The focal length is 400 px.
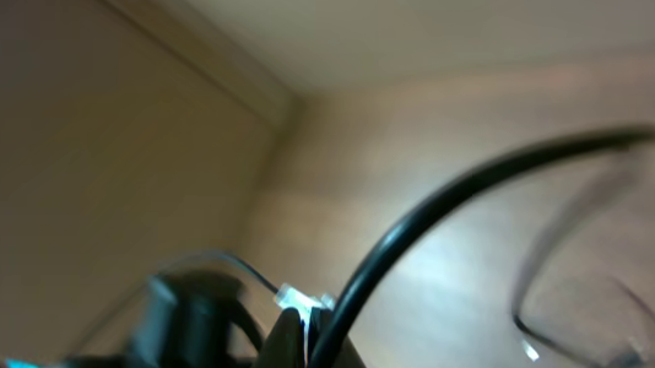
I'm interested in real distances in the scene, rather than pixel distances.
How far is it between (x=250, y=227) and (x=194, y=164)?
0.681 feet

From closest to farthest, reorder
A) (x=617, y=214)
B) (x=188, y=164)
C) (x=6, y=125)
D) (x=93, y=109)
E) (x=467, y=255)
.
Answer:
(x=617, y=214), (x=467, y=255), (x=6, y=125), (x=93, y=109), (x=188, y=164)

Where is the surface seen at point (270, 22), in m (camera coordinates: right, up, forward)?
(-0.116, 0.328, 0.799)

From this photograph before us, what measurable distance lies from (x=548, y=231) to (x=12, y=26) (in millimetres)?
921

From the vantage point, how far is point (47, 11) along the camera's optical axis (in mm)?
694

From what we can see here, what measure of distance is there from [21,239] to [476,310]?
0.783 m

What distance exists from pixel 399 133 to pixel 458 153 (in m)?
0.146

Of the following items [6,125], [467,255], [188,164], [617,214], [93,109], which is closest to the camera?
[617,214]

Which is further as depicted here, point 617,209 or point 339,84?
point 339,84

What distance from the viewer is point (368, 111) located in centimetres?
88.8

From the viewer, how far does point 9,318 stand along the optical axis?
2.285ft

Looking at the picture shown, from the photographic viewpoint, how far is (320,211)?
85.0 centimetres

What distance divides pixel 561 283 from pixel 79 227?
0.822 meters

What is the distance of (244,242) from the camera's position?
97.4 centimetres

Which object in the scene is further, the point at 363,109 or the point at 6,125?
the point at 363,109

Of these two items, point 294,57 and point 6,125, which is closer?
point 6,125

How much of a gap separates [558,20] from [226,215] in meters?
0.764

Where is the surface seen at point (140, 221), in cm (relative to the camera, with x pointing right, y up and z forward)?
(-40.1, -8.0, 83.4)

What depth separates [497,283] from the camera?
559 millimetres

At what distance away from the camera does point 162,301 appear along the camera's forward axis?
10.89 inches

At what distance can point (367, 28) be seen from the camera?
71.5 cm

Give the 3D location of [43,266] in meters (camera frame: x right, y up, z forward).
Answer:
(-0.537, -0.157, 0.725)

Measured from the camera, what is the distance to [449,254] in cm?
62.3
